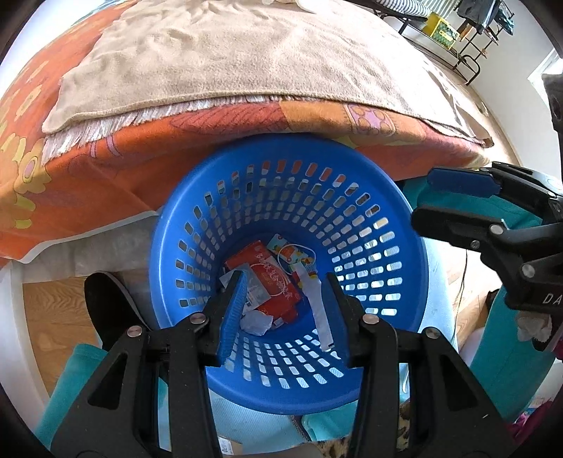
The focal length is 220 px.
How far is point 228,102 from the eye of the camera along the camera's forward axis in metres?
0.128

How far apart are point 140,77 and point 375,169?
232 millimetres

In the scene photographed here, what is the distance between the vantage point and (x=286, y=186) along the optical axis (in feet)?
0.900

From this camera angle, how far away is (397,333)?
6.5 centimetres

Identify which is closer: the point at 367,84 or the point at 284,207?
the point at 367,84

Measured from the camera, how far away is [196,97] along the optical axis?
0.396ft

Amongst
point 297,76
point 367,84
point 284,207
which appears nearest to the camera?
point 297,76

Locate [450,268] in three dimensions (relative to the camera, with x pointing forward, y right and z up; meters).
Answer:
(0.516, 0.525, -0.143)

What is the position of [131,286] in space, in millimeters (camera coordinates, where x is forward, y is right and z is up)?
(338, -297, -126)

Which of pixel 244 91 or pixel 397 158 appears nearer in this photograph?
pixel 244 91

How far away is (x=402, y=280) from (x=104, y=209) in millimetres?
341

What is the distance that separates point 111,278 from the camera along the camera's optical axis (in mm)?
307

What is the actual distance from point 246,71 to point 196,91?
0.139ft

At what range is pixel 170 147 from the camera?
0.410ft

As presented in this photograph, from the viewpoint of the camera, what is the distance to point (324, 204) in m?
0.293

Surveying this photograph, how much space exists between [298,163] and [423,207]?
0.154 m

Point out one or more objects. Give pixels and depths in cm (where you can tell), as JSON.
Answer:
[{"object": "black metal rack", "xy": [467, 42]}, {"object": "white strip", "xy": [318, 310]}, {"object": "blue perforated basket", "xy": [393, 197], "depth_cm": 20.5}, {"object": "red wrapper", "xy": [278, 282], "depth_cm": 37.3}]

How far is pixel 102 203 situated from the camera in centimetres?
17.0
